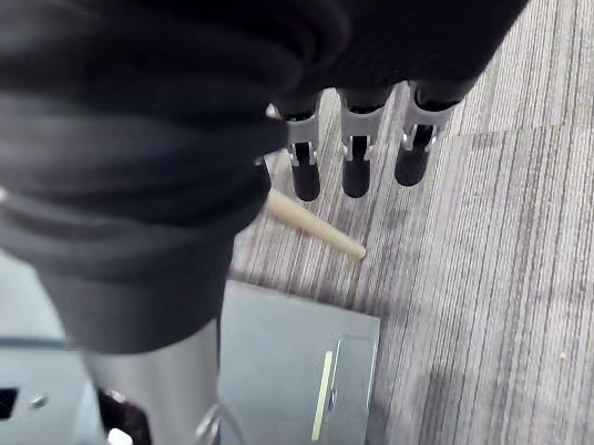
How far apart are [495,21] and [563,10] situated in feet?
1.95

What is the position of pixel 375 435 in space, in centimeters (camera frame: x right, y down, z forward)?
(10.3, 28.1, 44.6)

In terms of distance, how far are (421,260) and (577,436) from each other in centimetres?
24.7

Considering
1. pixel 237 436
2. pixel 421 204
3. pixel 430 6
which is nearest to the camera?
pixel 430 6

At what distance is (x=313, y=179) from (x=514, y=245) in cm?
36.6

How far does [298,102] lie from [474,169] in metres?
0.45

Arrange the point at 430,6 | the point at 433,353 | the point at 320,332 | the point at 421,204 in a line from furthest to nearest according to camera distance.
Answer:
the point at 421,204
the point at 433,353
the point at 320,332
the point at 430,6

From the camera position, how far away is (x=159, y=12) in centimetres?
4.4

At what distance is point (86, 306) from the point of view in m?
0.06

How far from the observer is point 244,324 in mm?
282

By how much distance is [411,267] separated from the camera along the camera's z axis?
496mm

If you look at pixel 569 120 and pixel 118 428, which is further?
pixel 569 120

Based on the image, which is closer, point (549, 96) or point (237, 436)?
point (237, 436)

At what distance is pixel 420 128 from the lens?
0.470ft

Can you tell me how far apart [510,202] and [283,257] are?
1.196ft

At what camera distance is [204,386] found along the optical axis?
7.8 centimetres

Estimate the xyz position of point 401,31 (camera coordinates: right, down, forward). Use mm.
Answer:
(21, -38, 72)

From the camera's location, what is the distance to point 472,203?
48.1 cm

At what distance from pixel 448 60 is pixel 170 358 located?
0.09 metres

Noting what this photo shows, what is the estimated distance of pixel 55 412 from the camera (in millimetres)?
180

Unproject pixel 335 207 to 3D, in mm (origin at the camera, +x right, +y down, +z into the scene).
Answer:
(67, -26, 613)

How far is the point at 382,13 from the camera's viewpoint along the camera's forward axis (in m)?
0.07

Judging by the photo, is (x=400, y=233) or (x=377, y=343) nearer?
(x=377, y=343)
